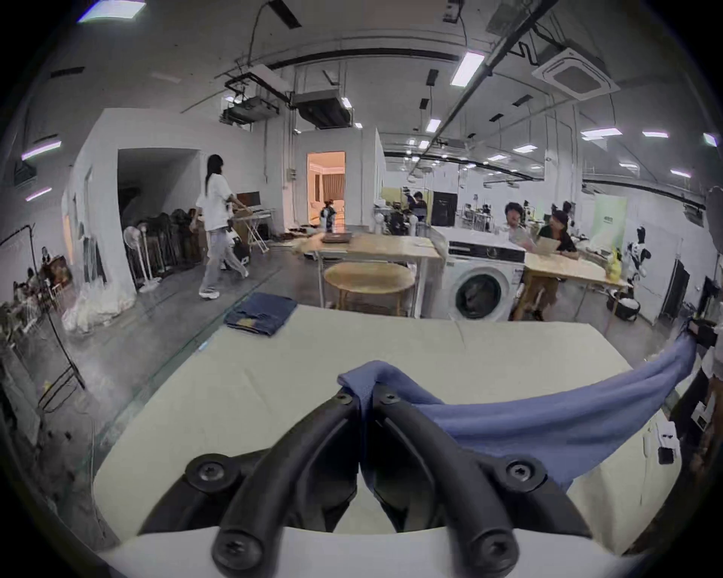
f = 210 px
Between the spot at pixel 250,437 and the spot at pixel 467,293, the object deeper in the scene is the spot at pixel 467,293.
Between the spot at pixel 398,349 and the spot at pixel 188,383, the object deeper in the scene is the spot at pixel 398,349.
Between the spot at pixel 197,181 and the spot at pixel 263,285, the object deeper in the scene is the spot at pixel 197,181.
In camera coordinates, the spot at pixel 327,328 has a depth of 83.1cm.
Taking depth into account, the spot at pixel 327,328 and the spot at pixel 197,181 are 464.1cm apart.
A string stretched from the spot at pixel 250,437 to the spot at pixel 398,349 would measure 54.3cm.
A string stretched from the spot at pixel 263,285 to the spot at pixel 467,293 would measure 231.4cm.
